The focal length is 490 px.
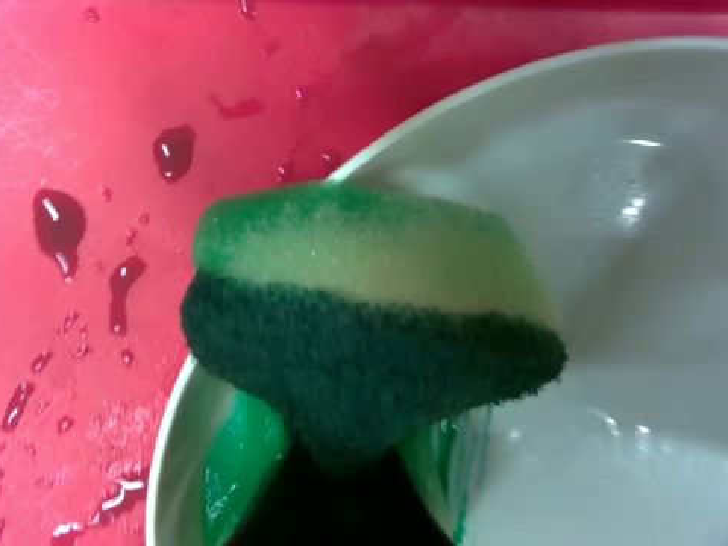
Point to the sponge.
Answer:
[367,311]

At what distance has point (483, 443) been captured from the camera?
0.12 meters

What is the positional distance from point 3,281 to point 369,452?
76 mm

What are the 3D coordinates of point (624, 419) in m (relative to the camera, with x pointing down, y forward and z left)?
(0.036, 0.123, -0.064)

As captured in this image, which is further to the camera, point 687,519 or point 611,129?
point 687,519

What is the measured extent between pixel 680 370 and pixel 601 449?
2.7 cm

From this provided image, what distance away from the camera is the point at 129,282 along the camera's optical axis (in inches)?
3.74

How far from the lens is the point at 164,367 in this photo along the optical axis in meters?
0.10

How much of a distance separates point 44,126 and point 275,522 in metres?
0.08

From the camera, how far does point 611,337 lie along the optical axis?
0.379ft

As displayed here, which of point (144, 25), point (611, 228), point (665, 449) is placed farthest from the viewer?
point (665, 449)

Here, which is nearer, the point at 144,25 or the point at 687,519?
the point at 144,25

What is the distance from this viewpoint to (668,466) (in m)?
0.13

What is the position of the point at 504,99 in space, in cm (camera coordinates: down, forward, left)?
(-3.3, 9.3, -2.6)

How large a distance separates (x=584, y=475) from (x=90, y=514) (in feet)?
0.39

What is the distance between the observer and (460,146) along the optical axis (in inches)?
3.77

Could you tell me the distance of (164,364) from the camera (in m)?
0.10

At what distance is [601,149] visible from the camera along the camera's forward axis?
10.0 centimetres
